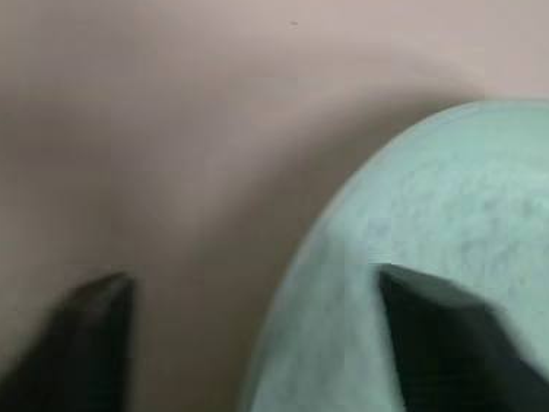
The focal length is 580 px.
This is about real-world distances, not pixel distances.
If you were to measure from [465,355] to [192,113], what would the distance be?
73 mm

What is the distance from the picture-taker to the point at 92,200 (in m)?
0.10

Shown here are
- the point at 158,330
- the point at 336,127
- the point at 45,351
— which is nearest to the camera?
the point at 45,351

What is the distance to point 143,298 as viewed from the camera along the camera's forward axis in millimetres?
101

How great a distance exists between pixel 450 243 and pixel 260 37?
0.219ft

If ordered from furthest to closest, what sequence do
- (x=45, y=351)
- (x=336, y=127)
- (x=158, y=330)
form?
(x=336, y=127) > (x=158, y=330) > (x=45, y=351)

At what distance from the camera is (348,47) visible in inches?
5.94

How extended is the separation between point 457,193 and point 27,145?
0.10m

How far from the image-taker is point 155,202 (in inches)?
4.34

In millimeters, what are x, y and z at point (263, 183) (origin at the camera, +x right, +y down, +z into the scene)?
(-3, -5, 123)

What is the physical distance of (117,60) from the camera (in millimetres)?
117

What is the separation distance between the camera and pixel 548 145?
0.17 meters

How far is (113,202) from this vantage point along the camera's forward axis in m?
0.11

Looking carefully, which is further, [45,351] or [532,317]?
[532,317]

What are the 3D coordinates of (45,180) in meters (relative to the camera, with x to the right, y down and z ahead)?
(-0.042, -0.005, 0.102)

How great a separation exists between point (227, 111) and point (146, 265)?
0.133 feet

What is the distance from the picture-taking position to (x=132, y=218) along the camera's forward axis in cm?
10.6

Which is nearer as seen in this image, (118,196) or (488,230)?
(118,196)

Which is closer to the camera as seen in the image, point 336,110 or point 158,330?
point 158,330

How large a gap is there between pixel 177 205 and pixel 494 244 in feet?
0.28

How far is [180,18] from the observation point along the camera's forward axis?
0.13m

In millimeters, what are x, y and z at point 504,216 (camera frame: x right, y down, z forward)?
(59, 3, 157)

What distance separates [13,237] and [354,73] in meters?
0.09
